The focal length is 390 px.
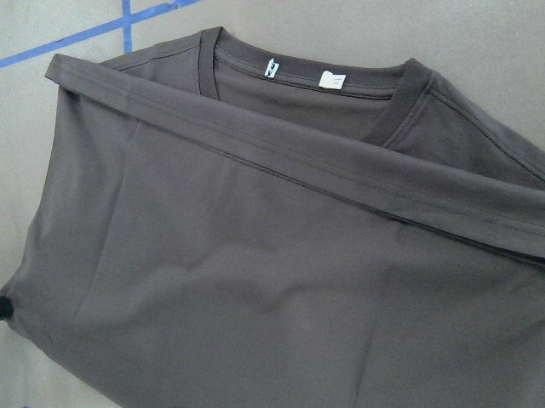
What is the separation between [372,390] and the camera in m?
0.29

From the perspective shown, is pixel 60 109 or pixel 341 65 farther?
pixel 60 109

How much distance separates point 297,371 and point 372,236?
11.8cm

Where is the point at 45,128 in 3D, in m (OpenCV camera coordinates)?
(-0.246, -0.080, 0.424)

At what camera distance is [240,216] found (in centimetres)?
33.0

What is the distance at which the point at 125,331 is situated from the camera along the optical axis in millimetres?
362

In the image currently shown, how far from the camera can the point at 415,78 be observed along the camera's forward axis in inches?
11.26

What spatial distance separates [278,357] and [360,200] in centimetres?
13.9

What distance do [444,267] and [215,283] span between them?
0.588ft

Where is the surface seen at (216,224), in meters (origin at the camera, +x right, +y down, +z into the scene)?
(-0.049, 0.019, 0.337)

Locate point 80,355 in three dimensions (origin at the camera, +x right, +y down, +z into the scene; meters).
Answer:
(-0.187, 0.149, 0.381)

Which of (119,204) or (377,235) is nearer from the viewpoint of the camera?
(377,235)

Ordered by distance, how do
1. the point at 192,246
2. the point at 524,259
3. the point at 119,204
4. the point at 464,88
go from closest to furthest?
1. the point at 524,259
2. the point at 464,88
3. the point at 192,246
4. the point at 119,204

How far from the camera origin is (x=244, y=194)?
33.0cm

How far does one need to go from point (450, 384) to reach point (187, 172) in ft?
0.86

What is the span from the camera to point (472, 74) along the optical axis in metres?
0.28

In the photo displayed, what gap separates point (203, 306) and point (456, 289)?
0.20 meters

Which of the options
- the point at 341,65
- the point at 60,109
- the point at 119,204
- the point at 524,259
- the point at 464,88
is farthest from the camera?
the point at 60,109

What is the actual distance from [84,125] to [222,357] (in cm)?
26.7

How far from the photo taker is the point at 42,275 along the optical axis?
41.1cm

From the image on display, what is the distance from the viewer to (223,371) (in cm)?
32.2

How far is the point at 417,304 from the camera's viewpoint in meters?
0.28

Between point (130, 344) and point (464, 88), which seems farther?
point (130, 344)
